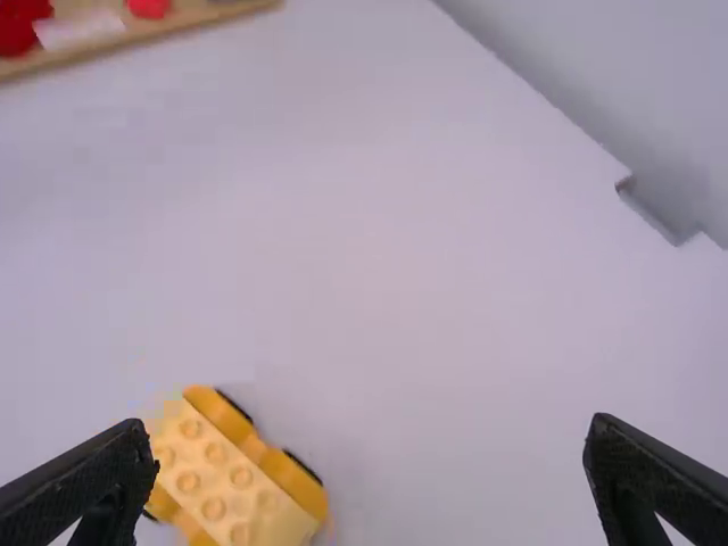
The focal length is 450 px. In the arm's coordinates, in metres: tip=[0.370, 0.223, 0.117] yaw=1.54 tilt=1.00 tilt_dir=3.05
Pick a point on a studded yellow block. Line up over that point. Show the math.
Studded yellow block: pixel (231, 489)
Spot straight below the gripper: (342, 501)
Error right in the picture ≈ -0.049 m
Error up in the picture ≈ 0.001 m
Picture right, in the arm's axes = (cos(yaw), sin(yaw)) = (cos(1.54), sin(1.54)) = (0.031, 1.000)
Picture up, in the arm's axes = (-sin(yaw), cos(yaw)) = (-1.000, 0.031)
Move = error right × picture right + error up × picture up = -0.049 × (0.031, 1.000) + 0.001 × (-1.000, 0.031) = (-0.003, -0.049) m
Target = tip + move = (0.370, 0.223) + (-0.003, -0.049) = (0.367, 0.174) m
Length of the move = √((-0.003)² + (-0.049)²) = 0.049 m
Lined up already (within 0.02 m)? 0.049 ≥ 0.02, so no
